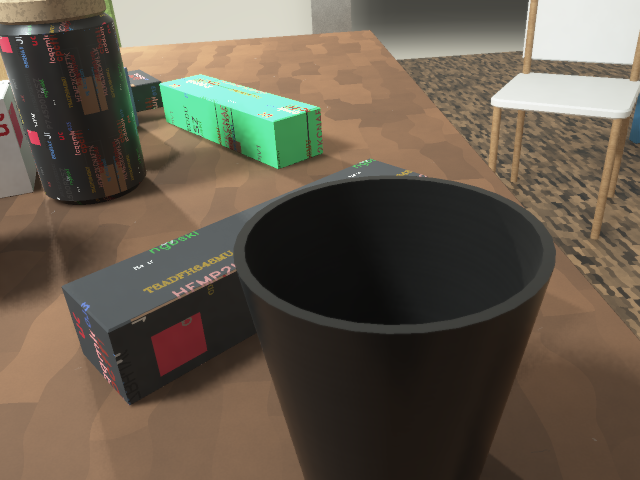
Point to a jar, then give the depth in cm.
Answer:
[72,98], 36.7 cm

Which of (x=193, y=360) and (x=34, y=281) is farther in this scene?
(x=34, y=281)

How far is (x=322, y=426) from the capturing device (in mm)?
150

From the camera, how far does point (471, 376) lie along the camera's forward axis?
13.3 cm

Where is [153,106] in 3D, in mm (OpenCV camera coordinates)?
(-178, -143, 617)

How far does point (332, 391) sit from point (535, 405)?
0.12 metres

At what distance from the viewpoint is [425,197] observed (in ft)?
0.62

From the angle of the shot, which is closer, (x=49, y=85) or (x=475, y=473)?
(x=475, y=473)

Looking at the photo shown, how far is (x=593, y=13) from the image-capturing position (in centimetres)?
205.7

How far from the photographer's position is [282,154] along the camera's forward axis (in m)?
0.44

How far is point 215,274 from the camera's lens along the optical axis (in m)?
0.24

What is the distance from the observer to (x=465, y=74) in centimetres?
416.4

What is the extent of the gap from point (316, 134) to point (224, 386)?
0.27 meters

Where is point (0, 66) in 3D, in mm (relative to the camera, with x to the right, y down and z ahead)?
(-1328, -721, 2393)

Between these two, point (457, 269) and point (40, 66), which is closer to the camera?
point (457, 269)

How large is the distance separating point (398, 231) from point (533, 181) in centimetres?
245.5

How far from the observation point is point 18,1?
13.40 inches

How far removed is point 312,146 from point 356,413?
0.34 meters

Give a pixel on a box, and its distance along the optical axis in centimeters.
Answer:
[244,119], 45.6 centimeters
